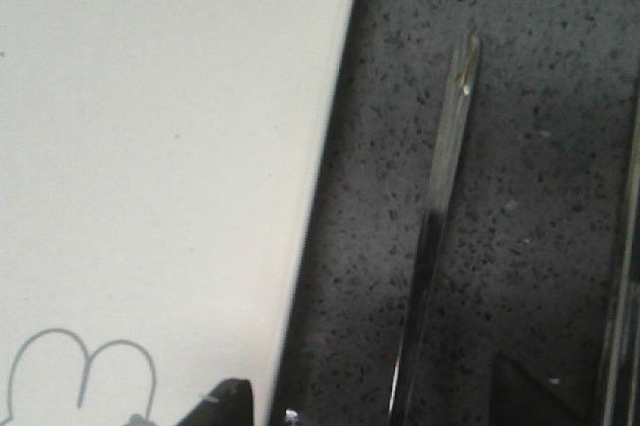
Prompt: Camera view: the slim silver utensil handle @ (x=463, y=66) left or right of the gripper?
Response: Right

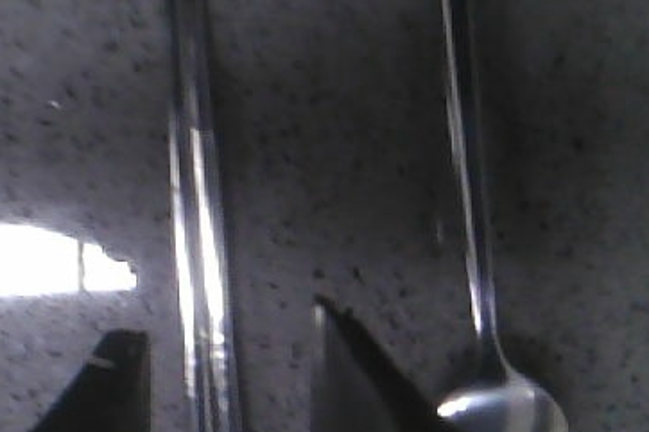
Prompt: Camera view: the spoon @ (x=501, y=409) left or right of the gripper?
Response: Right

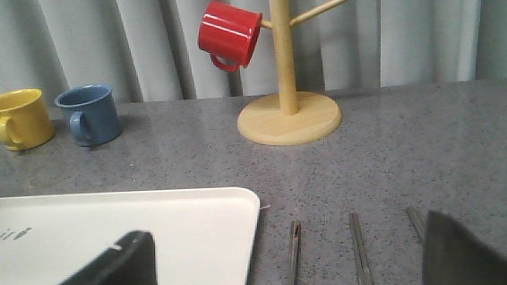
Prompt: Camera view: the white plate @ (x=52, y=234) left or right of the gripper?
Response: Left

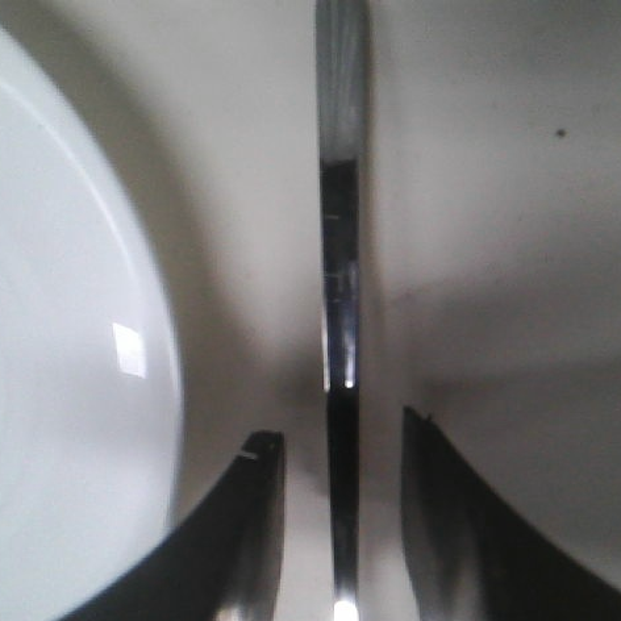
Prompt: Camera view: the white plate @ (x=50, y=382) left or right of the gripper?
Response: Left

